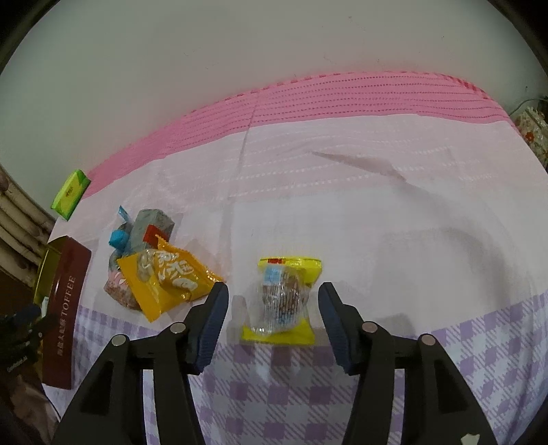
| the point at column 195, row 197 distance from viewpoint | 8.4 inches |
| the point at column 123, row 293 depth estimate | 5.3 inches |
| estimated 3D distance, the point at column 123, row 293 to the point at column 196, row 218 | 3.9 inches |
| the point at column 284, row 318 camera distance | 4.4 inches |
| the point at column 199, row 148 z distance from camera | 10.6 inches |
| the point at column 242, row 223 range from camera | 7.0 inches |
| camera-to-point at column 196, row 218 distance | 7.7 inches |
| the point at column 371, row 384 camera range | 1.8 inches |
